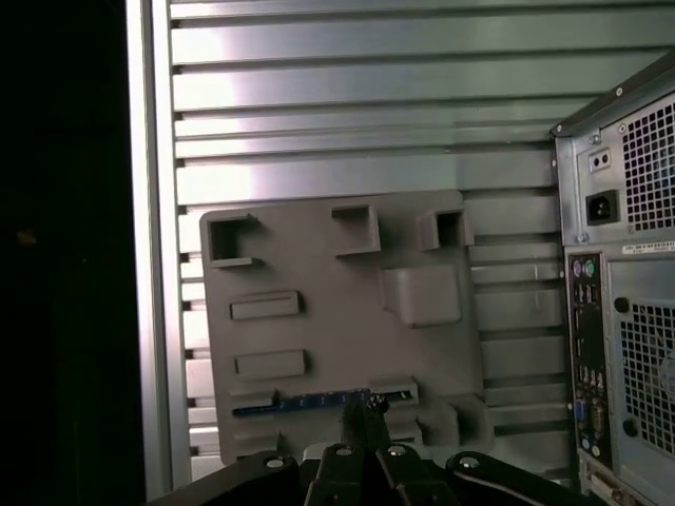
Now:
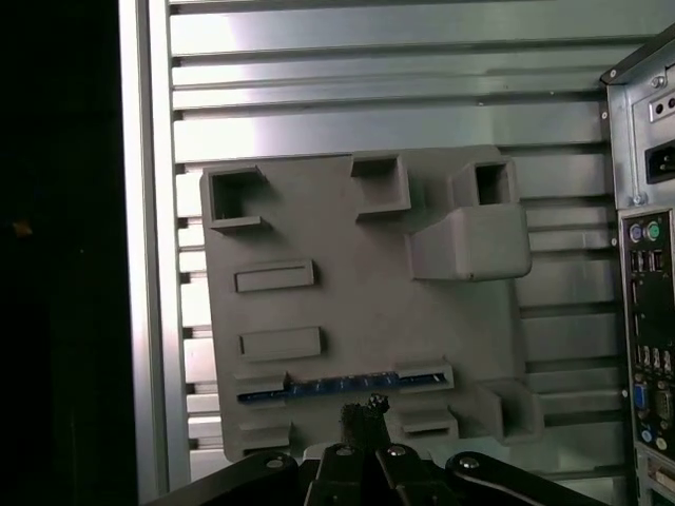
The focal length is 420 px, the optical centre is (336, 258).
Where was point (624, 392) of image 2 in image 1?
[570, 405]
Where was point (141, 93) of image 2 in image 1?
[148, 143]
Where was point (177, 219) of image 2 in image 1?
[180, 255]
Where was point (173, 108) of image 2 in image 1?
[176, 156]
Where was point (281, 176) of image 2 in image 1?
[271, 219]
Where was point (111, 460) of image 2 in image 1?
[112, 461]
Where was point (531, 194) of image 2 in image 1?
[490, 231]
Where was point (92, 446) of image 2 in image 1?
[94, 448]
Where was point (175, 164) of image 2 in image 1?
[178, 206]
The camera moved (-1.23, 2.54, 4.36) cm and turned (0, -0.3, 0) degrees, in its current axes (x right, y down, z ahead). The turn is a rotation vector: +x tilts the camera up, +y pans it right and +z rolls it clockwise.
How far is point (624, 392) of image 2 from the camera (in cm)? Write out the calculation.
Same point in image 1: (570, 405)
Lens distortion: small
Without the rotation = (570, 405) rotated by (0, 0.3, 0) degrees = (573, 405)
Shift in x = 573 - 624 = -51 px
Pixels from centre = 573 - 336 = 237 px
Depth = (focal length · move right - pixels from centre · move ahead) / shift = (420 · (-1.23) - 237 · 4.36) / (-51) = (-516.6 - 1033.32) / (-51) = -1549.92 / (-51) = 30.4 cm
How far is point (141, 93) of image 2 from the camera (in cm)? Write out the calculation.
Same point in image 1: (148, 143)
Lens distortion: small
Without the rotation = (148, 143) rotated by (0, 0.3, 0) degrees = (151, 143)
Shift in y = 143 - 93 = 50 px
Pixels from centre = 143 - 258 = -115 px
Depth = (focal length · move down - pixels from centre · move ahead) / shift = (420 · 2.54 - (-115) · 4.36) / 50 = (1066.8 - (-501.4)) / 50 = 1568.2 / 50 = 31.4 cm
